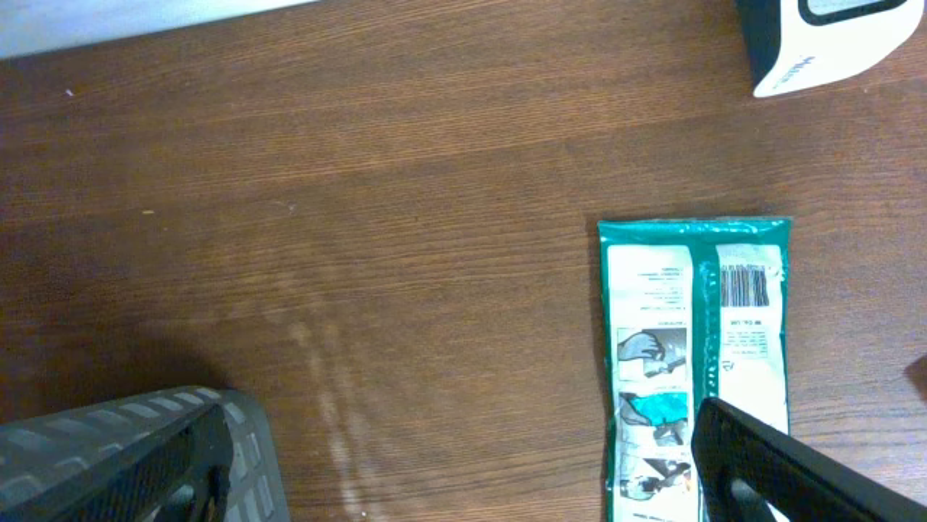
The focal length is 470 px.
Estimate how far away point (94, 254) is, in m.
0.40
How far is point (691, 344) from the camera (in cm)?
34.7
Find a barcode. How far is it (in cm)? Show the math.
Location: (742, 276)
Opposite edges: (722, 286), (765, 286)
Span in pixels = 765 - 722 = 43 px
Real span ≈ 3.3 cm
Distance from the camera = focal length * real span / span in pixels = 470 * 3.3 / 43 = 36.1 cm
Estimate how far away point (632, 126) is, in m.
0.37
